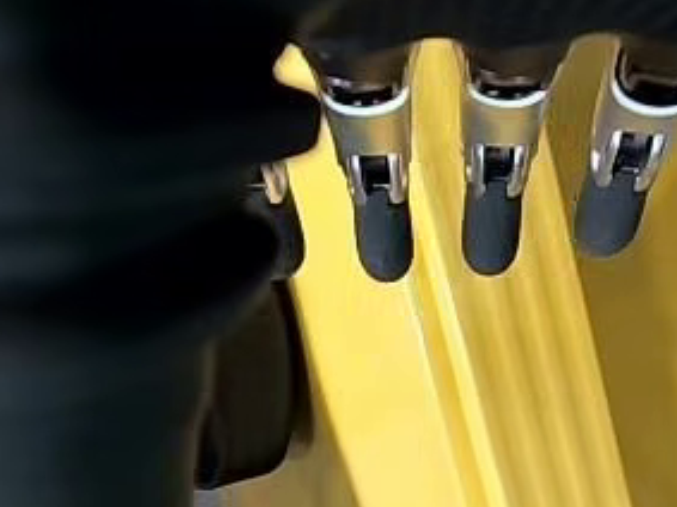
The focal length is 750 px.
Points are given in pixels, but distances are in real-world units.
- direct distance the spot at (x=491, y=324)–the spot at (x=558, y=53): 9.4cm.
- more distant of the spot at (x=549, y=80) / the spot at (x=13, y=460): The spot at (x=549, y=80).
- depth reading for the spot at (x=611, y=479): 19.8cm.
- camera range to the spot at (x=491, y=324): 19.2cm.
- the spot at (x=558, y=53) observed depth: 11.0cm.
